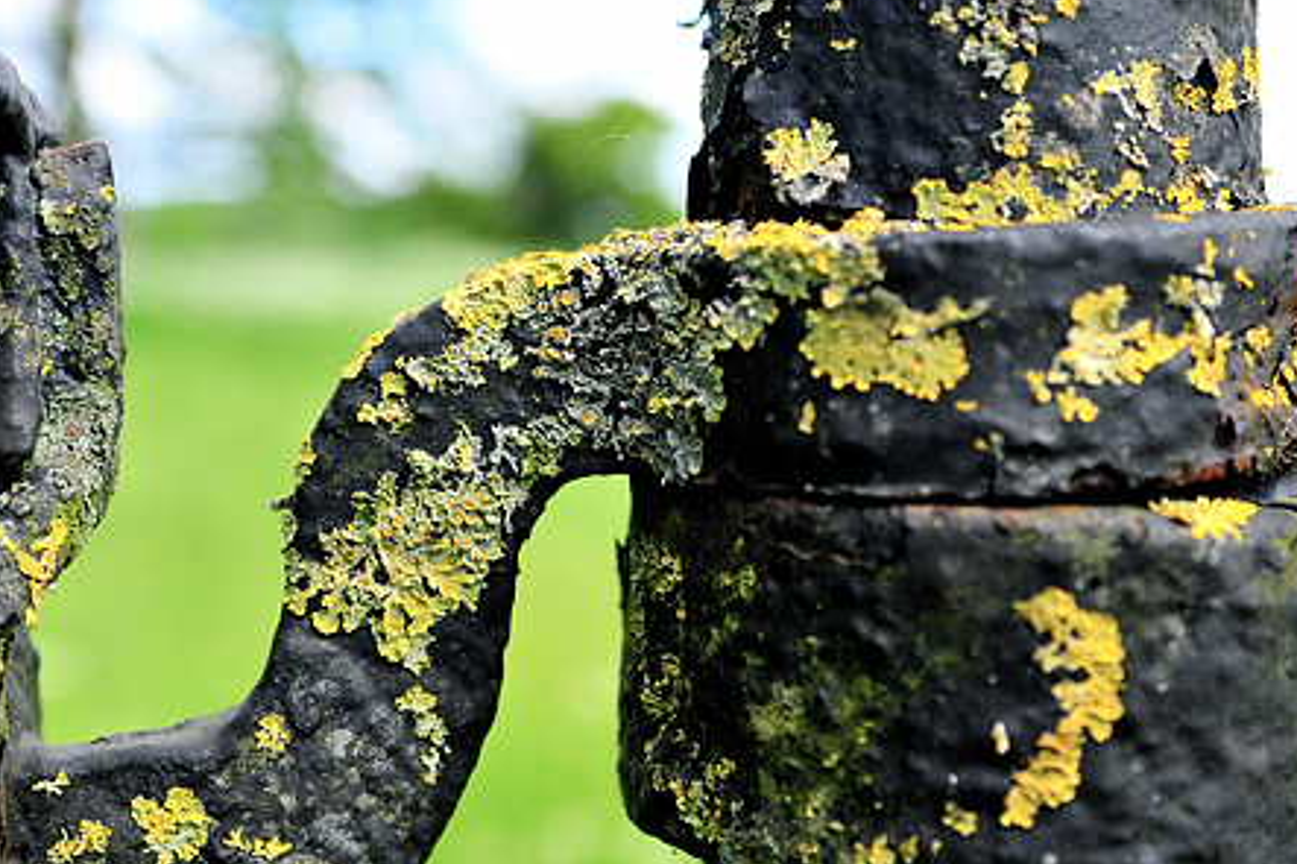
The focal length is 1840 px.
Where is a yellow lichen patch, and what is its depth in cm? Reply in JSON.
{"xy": [1073, 695], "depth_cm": 14.7}
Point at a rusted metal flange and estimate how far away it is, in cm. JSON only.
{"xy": [1014, 704], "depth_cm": 14.8}
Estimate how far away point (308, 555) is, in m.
0.168
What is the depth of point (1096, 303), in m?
0.148
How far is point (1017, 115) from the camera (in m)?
0.161
